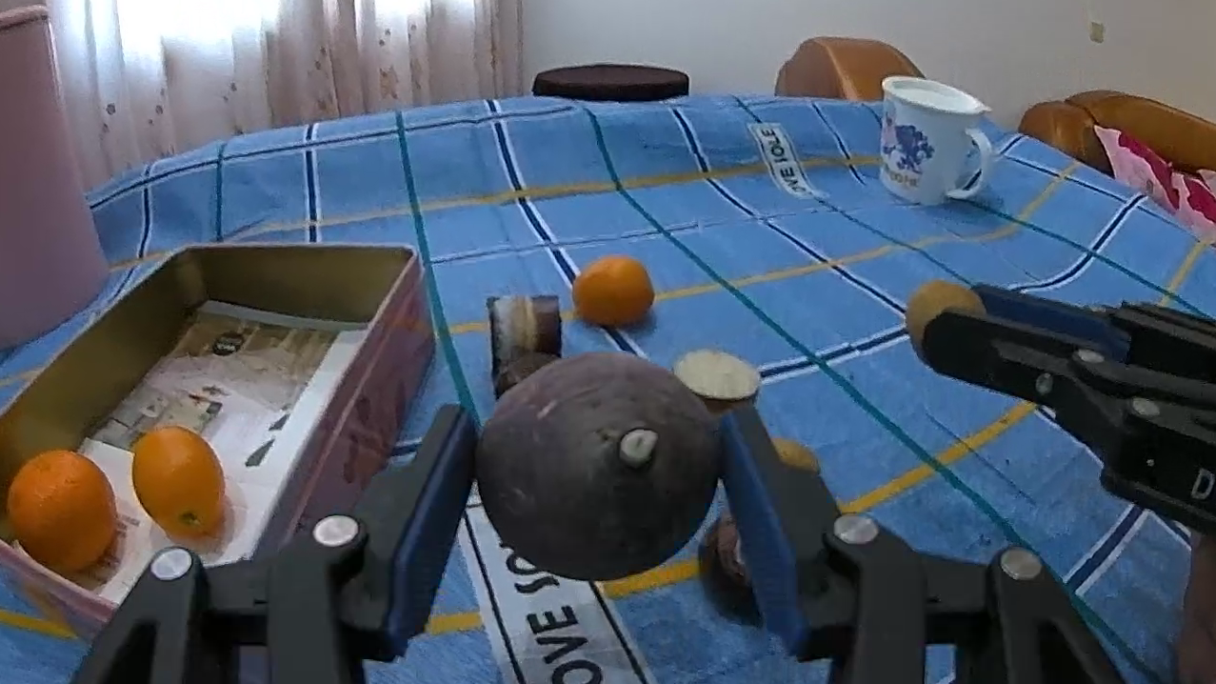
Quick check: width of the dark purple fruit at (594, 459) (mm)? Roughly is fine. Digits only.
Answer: 47
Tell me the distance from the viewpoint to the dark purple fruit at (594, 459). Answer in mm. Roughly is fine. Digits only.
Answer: 96
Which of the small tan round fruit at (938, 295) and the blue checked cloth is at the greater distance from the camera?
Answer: blue checked cloth
